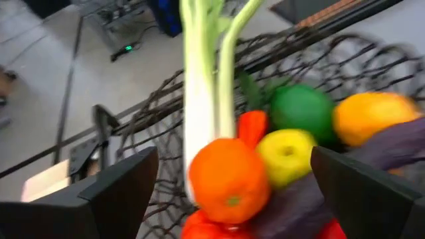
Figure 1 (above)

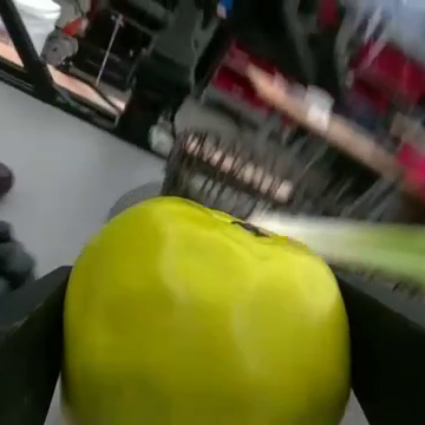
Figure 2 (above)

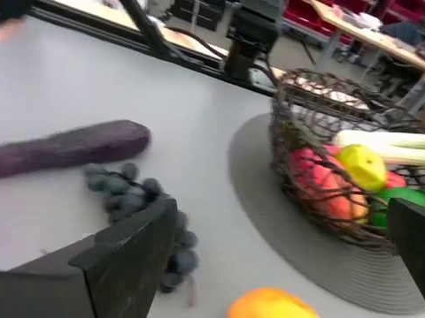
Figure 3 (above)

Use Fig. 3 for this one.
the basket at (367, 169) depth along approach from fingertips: 23.7 cm
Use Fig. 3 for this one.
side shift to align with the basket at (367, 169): right by 13.3 cm
